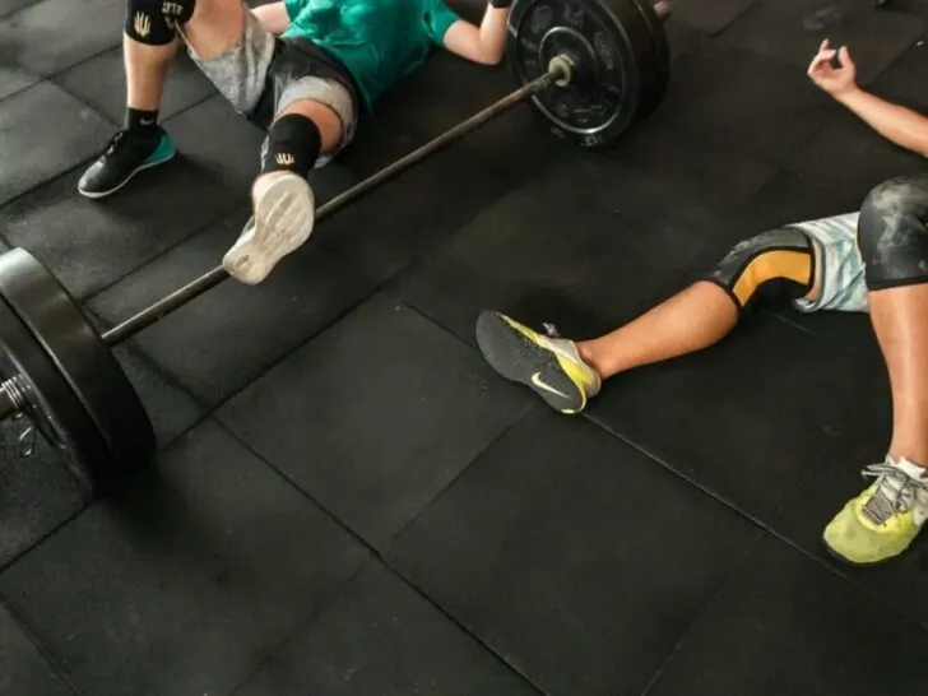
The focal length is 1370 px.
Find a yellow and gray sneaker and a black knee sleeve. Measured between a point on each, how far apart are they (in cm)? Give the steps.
Yellow and gray sneaker: pixel (538, 361), depth ≈ 292.0 cm
Black knee sleeve: pixel (768, 268), depth ≈ 292.4 cm
Difference in the image plane ≈ 52.8 cm
Depth difference = 292.4 - 292.0 = 0.4 cm
Distance = √(difference in the image plane² + depth difference²) = √(52.8² + 0.4²) = 52.8 cm
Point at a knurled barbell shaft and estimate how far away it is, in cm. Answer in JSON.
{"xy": [337, 203], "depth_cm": 303.0}
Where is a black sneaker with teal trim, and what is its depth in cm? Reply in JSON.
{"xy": [125, 161], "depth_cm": 343.4}
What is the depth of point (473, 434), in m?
2.914
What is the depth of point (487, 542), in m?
2.744
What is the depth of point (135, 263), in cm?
328.5
